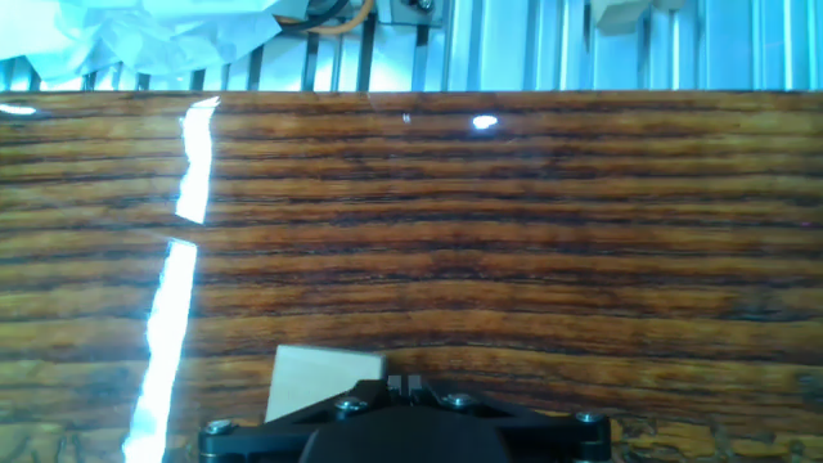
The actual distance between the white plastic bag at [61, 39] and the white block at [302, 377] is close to 29cm.
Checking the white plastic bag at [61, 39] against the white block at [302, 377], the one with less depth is the white block.
